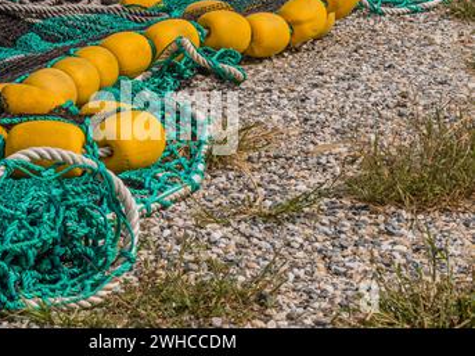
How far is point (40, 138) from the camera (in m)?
3.55
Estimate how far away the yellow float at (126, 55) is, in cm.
459.8
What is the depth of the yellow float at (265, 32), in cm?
498.0
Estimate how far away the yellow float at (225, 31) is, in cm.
486.7
